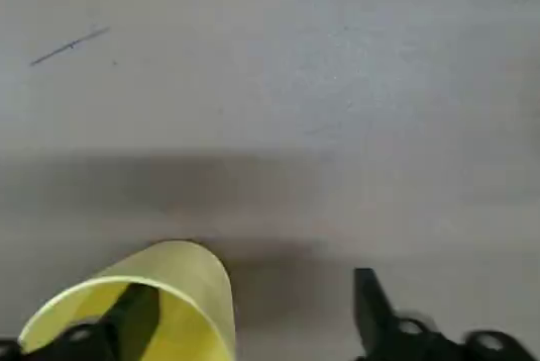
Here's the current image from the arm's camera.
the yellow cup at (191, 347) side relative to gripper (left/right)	Left.
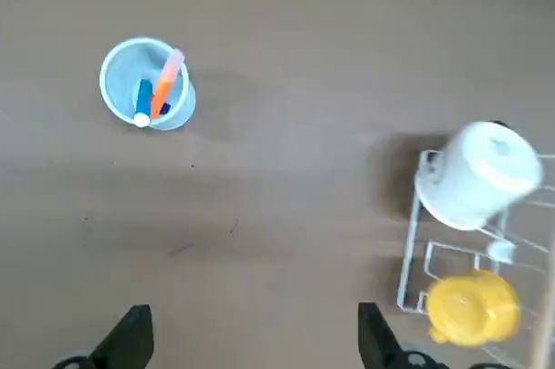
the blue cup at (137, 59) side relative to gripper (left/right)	Left.
